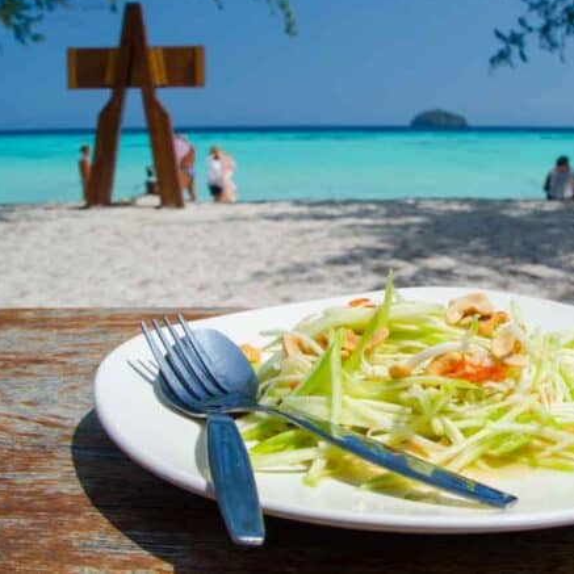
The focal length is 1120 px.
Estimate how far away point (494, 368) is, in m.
0.552
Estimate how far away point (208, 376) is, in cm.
54.1
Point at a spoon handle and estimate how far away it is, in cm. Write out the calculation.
Pixel: (396, 459)
Endpoints: (259, 406), (511, 503)
Size in pixels = sqrt((511 - 259)**2 + (503 - 406)**2) = 270 px
Real size ~ 10.3 cm
Depth = focal length * real size / size in pixels = 1120 * 10.3 / 270 = 42.7 cm
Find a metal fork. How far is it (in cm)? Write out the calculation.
Pixel: (221, 427)
Endpoints: (166, 319), (260, 543)
Size in pixels = sqrt((260 - 166)**2 + (543 - 319)**2) = 243 px
Real size ~ 9.9 cm
Depth = focal length * real size / size in pixels = 1120 * 9.9 / 243 = 45.6 cm
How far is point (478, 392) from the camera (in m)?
0.542
